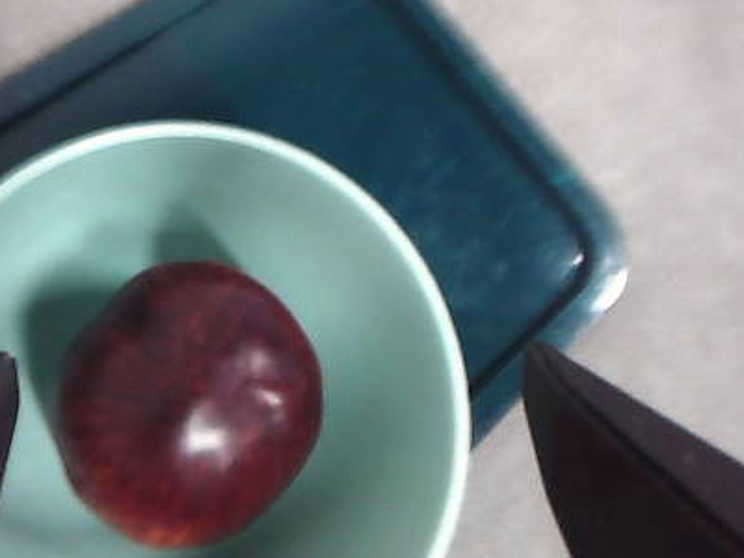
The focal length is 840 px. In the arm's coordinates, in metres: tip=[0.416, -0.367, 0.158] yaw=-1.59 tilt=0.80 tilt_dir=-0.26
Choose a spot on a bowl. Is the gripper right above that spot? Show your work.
Bowl: at (380, 278)
Where the gripper would land: (214, 419)
Offset right in the image: about 0.042 m
Offset up in the image: about 0.035 m
Image right, in the arm's axes = (cos(yaw), sin(yaw)) = (cos(-1.59), sin(-1.59)) = (-0.019, -1.000)
Image up, in the arm's axes = (-sin(yaw), cos(yaw)) = (1.000, -0.019)
Move = offset right * image right + offset up * image up = 0.042 * (-0.019, -1.000) + 0.035 * (1.000, -0.019) = (0.034, -0.043) m
New position = tip + move = (0.416, -0.367) + (0.034, -0.043) = (0.450, -0.410) m
Length of the move = sqrt(0.034^2 + (-0.043)^2) = 0.055 m
Lined up (within 0.02 m)? 0.055 >= 0.02, so no
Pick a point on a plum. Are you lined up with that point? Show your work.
Plum: at (190, 402)
Where the gripper would land: (214, 419)
Offset right in the image: about -0.004 m
Offset up in the image: about 0.003 m
Image right, in the arm's axes = (cos(yaw), sin(yaw)) = (cos(-1.59), sin(-1.59)) = (-0.019, -1.000)
Image up, in the arm's axes = (-sin(yaw), cos(yaw)) = (1.000, -0.019)
Move = offset right * image right + offset up * image up = -0.004 * (-0.019, -1.000) + 0.003 * (1.000, -0.019) = (0.003, 0.004) m
New position = tip + move = (0.416, -0.367) + (0.003, 0.004) = (0.419, -0.363) m
Length of the move = sqrt(0.003^2 + 0.004^2) = 0.005 m
Lined up (within 0.02 m)? 0.005 < 0.02, so yes
